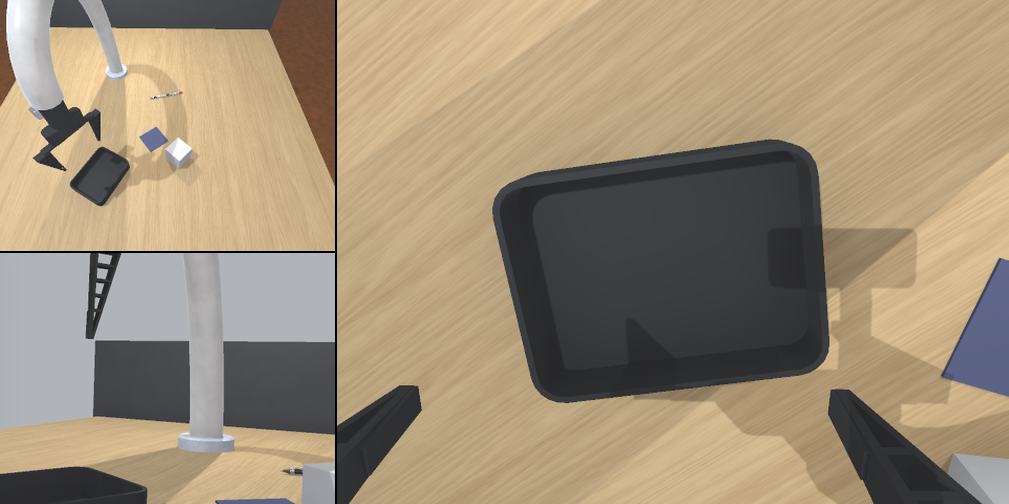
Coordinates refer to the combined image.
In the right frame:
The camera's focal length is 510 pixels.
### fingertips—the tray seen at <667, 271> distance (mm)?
146

